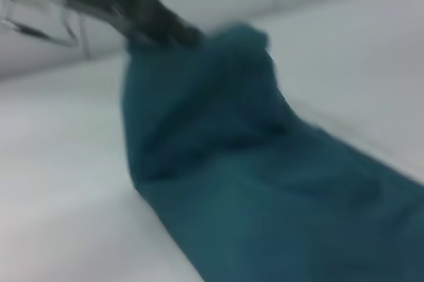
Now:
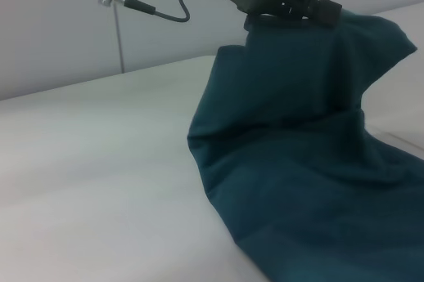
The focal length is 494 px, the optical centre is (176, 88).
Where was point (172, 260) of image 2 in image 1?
out of view
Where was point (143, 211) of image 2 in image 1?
[99, 234]
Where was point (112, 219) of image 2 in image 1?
[65, 243]
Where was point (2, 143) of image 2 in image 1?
out of view
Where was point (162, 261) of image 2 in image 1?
out of view
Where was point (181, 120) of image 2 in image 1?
hidden
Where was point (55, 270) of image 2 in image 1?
out of view
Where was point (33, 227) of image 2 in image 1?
out of view
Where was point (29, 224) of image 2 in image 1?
out of view
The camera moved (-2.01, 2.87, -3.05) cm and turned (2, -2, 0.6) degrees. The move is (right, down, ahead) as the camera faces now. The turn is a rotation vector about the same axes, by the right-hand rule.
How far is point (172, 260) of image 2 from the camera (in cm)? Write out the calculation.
In image 1: out of view, so can't triangulate
Estimated depth ≈ 39.4 cm
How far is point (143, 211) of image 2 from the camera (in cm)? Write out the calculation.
In image 1: (99, 234)
Lens distortion: small
Corrected for the turn = (99, 234) rotated by (-2, 2, -0.6) degrees = (117, 253)
Disparity in y = 253 - 211 = 42 px
Pixels from centre = 253 - 88 = 165 px
Depth = (focal length × move down - pixels from centre × move ahead) / disparity = (494 × 2.87 - 165 × (-3.05)) / 42 = (1417.78 - (-503.25)) / 42 = 1921.03 / 42 = 45.7 cm
